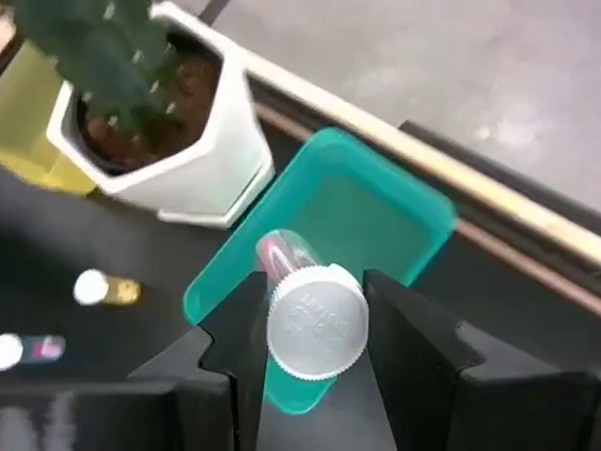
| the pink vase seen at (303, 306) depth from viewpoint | can't see any pink vase |
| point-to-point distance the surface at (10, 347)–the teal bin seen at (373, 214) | 13 inches |
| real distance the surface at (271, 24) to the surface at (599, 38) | 36 inches |
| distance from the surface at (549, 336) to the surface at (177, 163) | 12 inches |
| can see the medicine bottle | true |
